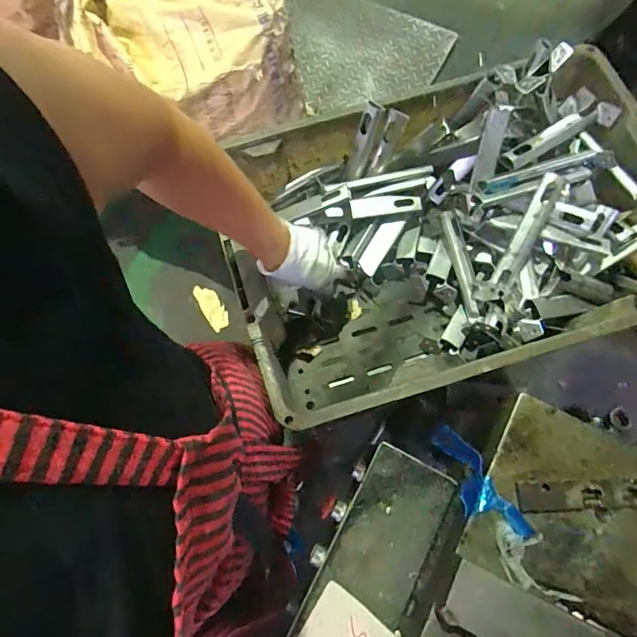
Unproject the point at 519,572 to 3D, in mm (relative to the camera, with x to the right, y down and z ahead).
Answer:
(185, 234, 395)

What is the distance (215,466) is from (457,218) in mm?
524

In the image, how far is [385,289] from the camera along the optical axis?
654mm

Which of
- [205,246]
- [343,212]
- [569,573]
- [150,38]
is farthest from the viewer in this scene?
[205,246]

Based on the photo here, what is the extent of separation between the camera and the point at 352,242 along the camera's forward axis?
64.0 centimetres

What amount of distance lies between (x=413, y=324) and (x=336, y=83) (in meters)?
0.916

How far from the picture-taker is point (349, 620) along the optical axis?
18.41 inches

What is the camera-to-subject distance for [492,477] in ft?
1.393

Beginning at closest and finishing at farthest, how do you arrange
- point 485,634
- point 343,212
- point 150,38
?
point 485,634
point 343,212
point 150,38

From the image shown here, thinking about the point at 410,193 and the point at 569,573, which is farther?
the point at 410,193

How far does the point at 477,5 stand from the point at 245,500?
197.6cm

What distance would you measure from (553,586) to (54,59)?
1.795ft

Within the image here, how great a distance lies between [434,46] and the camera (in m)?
1.266

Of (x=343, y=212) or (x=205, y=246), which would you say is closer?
(x=343, y=212)

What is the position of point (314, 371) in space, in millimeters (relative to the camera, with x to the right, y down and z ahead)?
(-6, 75, 608)

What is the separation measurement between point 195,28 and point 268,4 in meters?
0.165

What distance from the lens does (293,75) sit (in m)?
1.019

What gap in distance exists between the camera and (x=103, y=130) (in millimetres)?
291

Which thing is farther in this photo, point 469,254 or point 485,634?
point 469,254

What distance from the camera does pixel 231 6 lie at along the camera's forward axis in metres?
0.910

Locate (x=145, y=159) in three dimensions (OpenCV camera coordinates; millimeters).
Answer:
(-130, -119, 322)

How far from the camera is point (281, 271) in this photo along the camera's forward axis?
1.654 feet

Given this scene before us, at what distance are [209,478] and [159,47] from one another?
3.436ft
